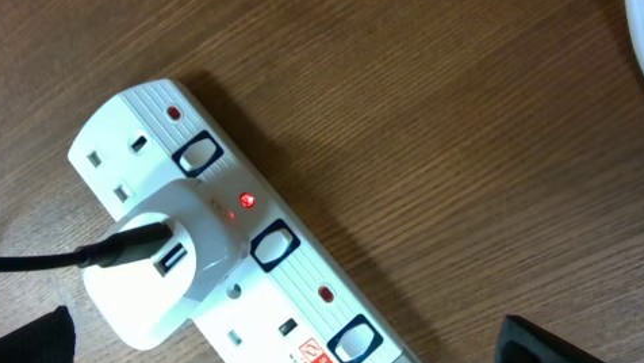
Q1. How far is the white plug at [149, 291] displaced sideways from the gripper fingers? In inches, please. Round it.
A1. 2 inches to the left.

Q2. The white power strip at [321, 360]: left or right of the hand?
A2. Right.

Q3. Distance, please: fingertips to the red light at [245, 198]. In inches, please. Round it.
A3. Roughly 4 inches.

Q4. From the camera's perspective on the wrist, up or down to point at the white power strip at [321, 360]?
A4. Down.

Q5. Depth to the white power strip at [321, 360], please. In inches, please. Round it.
A5. Roughly 7 inches.

